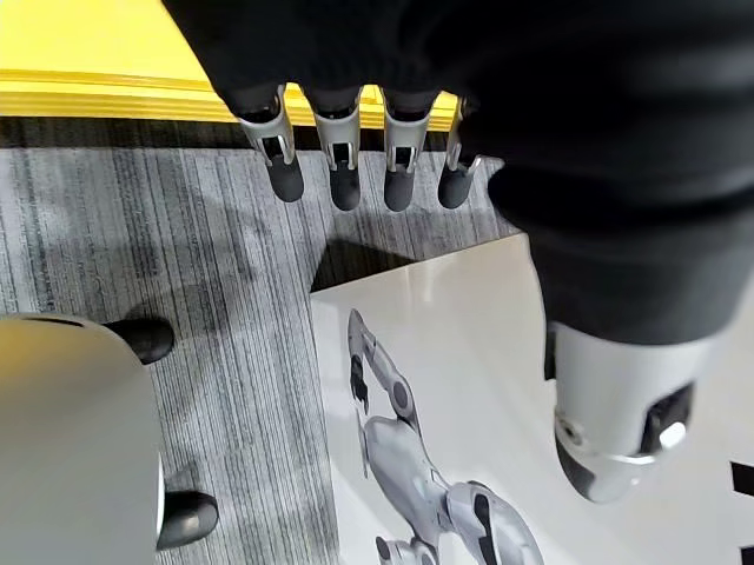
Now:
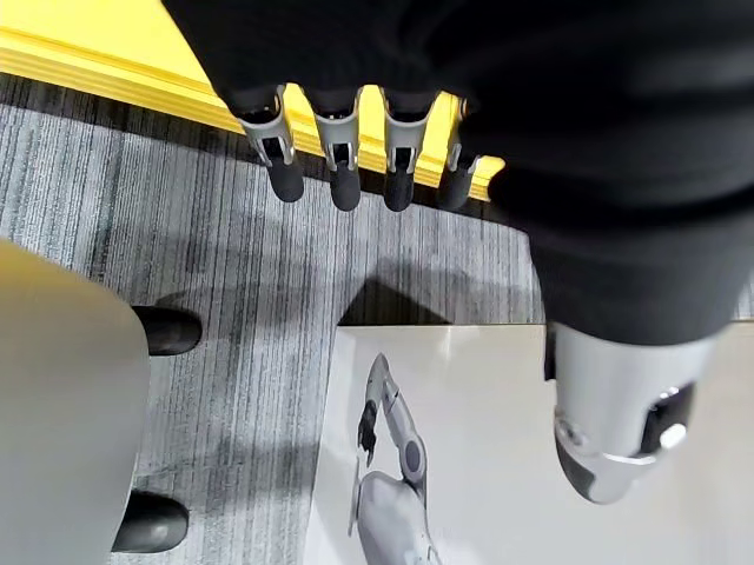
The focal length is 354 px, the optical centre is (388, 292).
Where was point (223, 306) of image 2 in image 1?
[188, 303]
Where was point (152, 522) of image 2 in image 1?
[182, 517]
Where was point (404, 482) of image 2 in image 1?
[399, 419]
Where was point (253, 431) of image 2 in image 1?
[255, 411]
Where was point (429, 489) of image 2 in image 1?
[420, 419]
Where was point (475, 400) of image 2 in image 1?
[441, 330]
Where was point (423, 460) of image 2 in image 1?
[410, 396]
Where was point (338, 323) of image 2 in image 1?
[310, 289]
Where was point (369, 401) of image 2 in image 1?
[353, 356]
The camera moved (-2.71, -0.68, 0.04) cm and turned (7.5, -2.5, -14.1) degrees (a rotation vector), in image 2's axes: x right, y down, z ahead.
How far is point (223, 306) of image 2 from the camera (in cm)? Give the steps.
Match in image 1: (188, 303)
Lens distortion: small
Without the rotation = (188, 303) rotated by (-7.5, 2.5, 14.1) degrees = (205, 302)
Shift in x = 205 - 223 = -18 px
Pixels from centre = 205 - 388 = -183 px
Depth = (focal length × move right - pixels from centre × move ahead) / shift = (354 × (-2.71) - (-183) × 0.04) / (-18) = (-959.34 - (-7.32)) / (-18) = -952.02 / (-18) = 52.9 cm
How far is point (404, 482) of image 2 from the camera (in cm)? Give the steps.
Match in image 1: (399, 419)
Lens distortion: small
Without the rotation = (399, 419) rotated by (-7.5, 2.5, 14.1) degrees = (376, 475)
Shift in x = 376 - 404 = -28 px
Pixels from centre = 376 - 388 = -12 px
Depth = (focal length × move right - pixels from centre × move ahead) / shift = (354 × (-2.71) - (-12) × 0.04) / (-28) = (-959.34 - (-0.48)) / (-28) = -958.86 / (-28) = 34.2 cm
